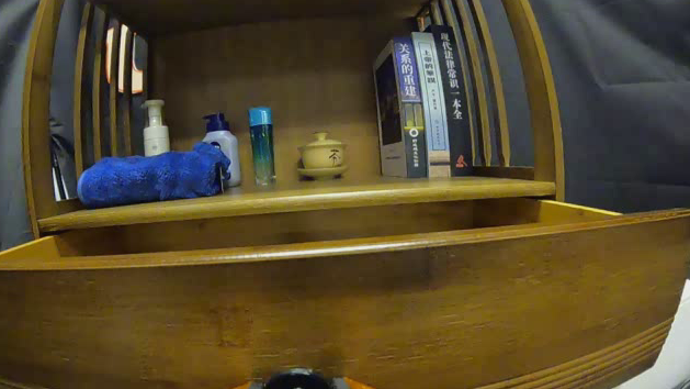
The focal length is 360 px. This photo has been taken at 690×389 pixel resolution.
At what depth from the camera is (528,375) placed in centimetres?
15.9

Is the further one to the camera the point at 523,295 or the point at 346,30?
the point at 346,30

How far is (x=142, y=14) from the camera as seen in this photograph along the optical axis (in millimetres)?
500

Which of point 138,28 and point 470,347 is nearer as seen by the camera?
point 470,347

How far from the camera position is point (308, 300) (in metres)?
0.142

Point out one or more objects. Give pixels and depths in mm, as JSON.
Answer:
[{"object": "drawer", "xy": [300, 323], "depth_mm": 142}, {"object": "countertop", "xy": [300, 197], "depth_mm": 314}, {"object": "blue towel", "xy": [151, 175], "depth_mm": 372}]

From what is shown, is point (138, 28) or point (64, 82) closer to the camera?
point (138, 28)

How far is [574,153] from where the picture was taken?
126.2 cm

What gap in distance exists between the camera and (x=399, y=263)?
14.5 centimetres

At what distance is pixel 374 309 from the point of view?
145mm

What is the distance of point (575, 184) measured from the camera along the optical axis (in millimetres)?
1258

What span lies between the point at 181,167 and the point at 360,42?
1.631 feet

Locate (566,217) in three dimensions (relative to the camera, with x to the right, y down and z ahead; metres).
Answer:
(0.201, 0.015, 0.279)

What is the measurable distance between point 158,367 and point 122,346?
0.85 inches

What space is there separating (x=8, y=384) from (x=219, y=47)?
2.417ft

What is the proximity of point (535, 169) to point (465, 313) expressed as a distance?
288mm

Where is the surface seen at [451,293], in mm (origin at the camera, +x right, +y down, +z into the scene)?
(48, 49, 149)

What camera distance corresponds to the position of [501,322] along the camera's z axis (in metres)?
0.154
